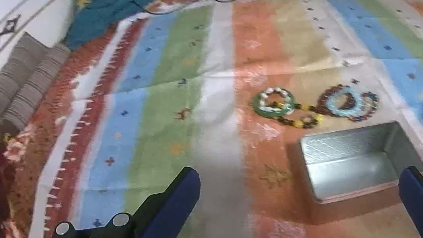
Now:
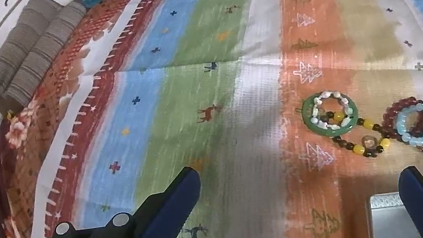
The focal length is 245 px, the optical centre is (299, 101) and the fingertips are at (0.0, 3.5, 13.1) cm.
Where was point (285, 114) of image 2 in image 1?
[240, 107]
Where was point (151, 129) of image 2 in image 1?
[138, 132]
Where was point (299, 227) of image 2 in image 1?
[255, 178]
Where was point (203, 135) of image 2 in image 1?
[180, 129]
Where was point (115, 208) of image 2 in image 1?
[111, 191]
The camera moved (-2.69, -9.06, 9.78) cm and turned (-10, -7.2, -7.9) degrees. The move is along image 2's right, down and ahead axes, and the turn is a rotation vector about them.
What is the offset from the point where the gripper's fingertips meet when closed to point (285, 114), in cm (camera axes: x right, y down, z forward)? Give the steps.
In image 1: (240, 107)
Lens distortion: small
Corrected for the turn = (240, 107) rotated by (10, 7.2, 7.9) degrees = (274, 58)
Disparity in y = 58 - 114 = -56 px
Pixels from centre = 58 - 101 = -43 px
Depth = (focal length · move down - pixels from centre · move ahead) / disparity = (245 · (-9.06) - (-43) · 9.78) / (-56) = (-2219.7 - (-420.54)) / (-56) = -1799.16 / (-56) = 32.1 cm
Right of the camera = (x - centre x) · depth / focal length = (285 - 299) · 32.1 / 245 = -1.8 cm
Down from the camera = (y - centre y) · depth / focal length = (114 - 101) · 32.1 / 245 = 1.7 cm
From the fingertips = (right, down, depth) - fingertips = (-1.8, 1.7, 32.1) - (0.0, 3.5, 13.1) = (-1.8, -1.8, 19.0) cm
Would closing now pinch that exact spot? no
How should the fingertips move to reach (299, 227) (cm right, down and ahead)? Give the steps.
In image 1: (255, 178)
Lens distortion: too large to triangulate
Depth by eye ≈ 23.3 cm
Right of the camera ≈ -0.1 cm
Down from the camera ≈ 13.2 cm
From the fingertips = (right, down, depth) - fingertips = (-0.1, 13.2, 23.3) - (0.0, 3.5, 13.1) = (-0.1, 9.7, 10.2) cm
Would closing now pinch that exact spot? no
